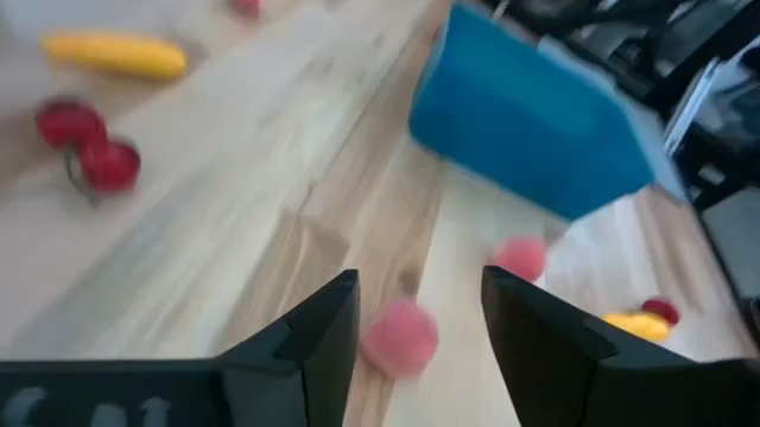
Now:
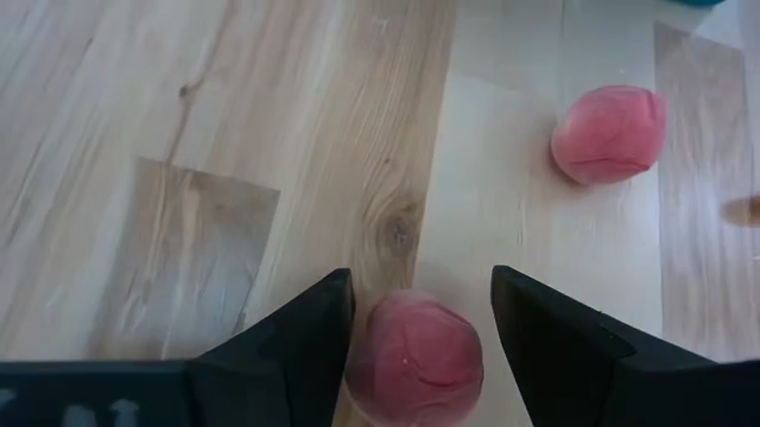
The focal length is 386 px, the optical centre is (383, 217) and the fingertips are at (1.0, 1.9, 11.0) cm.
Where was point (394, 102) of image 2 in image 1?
[412, 219]
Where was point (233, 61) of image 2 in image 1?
[337, 175]
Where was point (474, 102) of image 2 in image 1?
[451, 231]
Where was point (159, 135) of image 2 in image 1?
[295, 201]
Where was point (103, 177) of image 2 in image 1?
[264, 213]
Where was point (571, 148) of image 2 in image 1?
[502, 261]
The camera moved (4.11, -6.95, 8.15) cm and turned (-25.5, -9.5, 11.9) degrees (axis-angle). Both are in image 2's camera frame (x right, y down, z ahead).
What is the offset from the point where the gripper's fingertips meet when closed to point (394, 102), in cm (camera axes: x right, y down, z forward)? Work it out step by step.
Match in image 1: (412, 219)
Lens distortion: small
Corrected for the turn = (412, 219) rotated by (25.5, 9.5, -11.9) degrees = (465, 19)
Shift in y = 19 - 102 = -83 px
Pixels from centre = 19 - 217 = -198 px
Depth = (focal length × move down - pixels from centre × move ahead) / shift = (386 × (-6.95) - (-198) × 8.15) / (-83) = (-2682.7 - (-1613.7)) / (-83) = -1069 / (-83) = 12.9 cm
Right of the camera = (x - centre x) × depth / focal length = (394 - 383) × 12.9 / 386 = 0.4 cm
Down from the camera = (y - centre y) × depth / focal length = (102 - 217) × 12.9 / 386 = -3.8 cm
From the fingertips = (right, down, depth) - fingertips = (0.4, -3.8, 12.9) - (1.0, 1.9, 11.0) = (-0.6, -5.7, 1.9) cm
Would the fingertips close on that exact spot? no
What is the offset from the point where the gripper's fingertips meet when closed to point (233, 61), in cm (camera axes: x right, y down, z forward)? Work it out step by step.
Match in image 1: (337, 175)
Lens distortion: small
Corrected for the turn = (337, 175) rotated by (25.5, 9.5, -11.9) degrees = (371, -13)
Shift in x = 371 - 233 = 138 px
Pixels from centre = 371 - 383 = -12 px
Depth = (focal length × move right - pixels from centre × move ahead) / shift = (386 × 4.11 - (-12) × 8.15) / 138 = (1586.46 - (-97.8)) / 138 = 1684.26 / 138 = 12.2 cm
Right of the camera = (x - centre x) × depth / focal length = (233 - 383) × 12.2 / 386 = -4.7 cm
Down from the camera = (y - centre y) × depth / focal length = (61 - 217) × 12.2 / 386 = -4.9 cm
From the fingertips = (right, down, depth) - fingertips = (-4.7, -4.9, 12.2) - (1.0, 1.9, 11.0) = (-5.7, -6.8, 1.2) cm
Would the fingertips close on that exact spot? no
